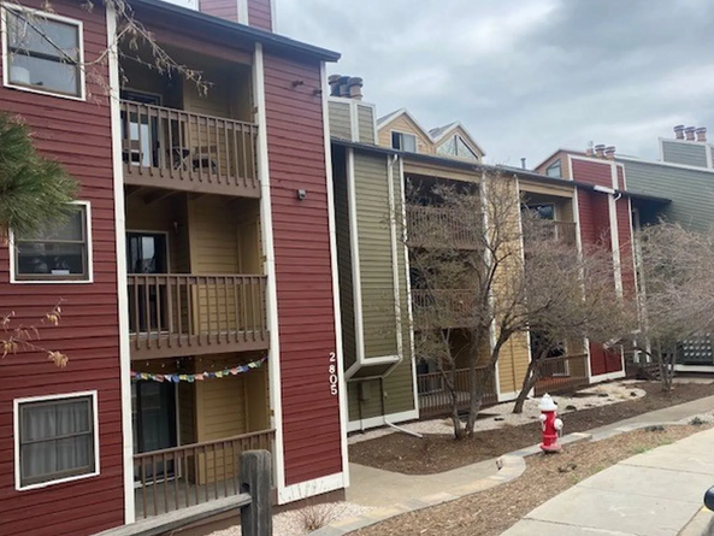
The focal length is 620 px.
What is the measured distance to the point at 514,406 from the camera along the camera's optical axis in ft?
57.8

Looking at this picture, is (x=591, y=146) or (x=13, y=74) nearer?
(x=13, y=74)

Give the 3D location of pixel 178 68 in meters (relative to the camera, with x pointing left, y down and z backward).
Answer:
(1.52, -1.71, -5.32)

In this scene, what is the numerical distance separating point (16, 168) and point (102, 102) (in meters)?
5.58

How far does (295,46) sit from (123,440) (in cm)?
691

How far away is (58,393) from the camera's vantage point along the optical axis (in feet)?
26.2

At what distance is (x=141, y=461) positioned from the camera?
8571 mm

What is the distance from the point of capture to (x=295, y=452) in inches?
405

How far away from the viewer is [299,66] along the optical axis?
11.0m

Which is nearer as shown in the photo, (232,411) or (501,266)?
(232,411)

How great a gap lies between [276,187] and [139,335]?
3.33 m

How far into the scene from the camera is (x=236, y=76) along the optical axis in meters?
11.5

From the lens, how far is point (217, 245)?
11619mm

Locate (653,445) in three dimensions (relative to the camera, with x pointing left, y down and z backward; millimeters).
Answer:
(-4212, 2518, -8911)

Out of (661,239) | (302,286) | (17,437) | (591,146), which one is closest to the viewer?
(17,437)

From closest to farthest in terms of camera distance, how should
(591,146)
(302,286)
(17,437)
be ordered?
(17,437) → (302,286) → (591,146)

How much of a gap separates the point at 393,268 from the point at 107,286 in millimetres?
8635

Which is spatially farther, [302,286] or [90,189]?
[302,286]

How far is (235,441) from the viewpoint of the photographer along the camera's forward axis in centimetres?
984

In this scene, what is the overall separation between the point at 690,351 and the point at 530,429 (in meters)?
14.2

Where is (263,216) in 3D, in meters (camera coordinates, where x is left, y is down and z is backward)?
(1.57, -0.87, -10.43)

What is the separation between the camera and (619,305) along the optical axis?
610 inches

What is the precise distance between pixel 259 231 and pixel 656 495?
7253 millimetres
